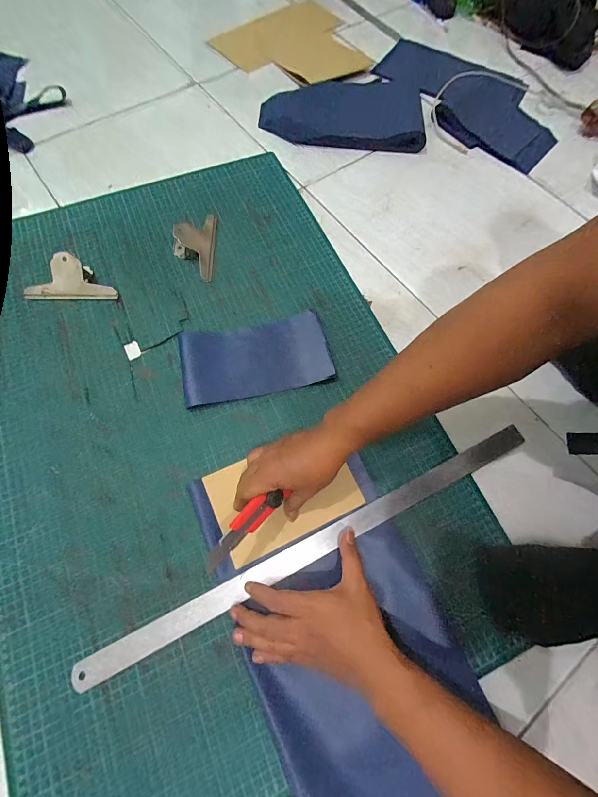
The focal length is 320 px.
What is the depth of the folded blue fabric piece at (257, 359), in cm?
48.0
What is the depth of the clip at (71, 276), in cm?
49.6
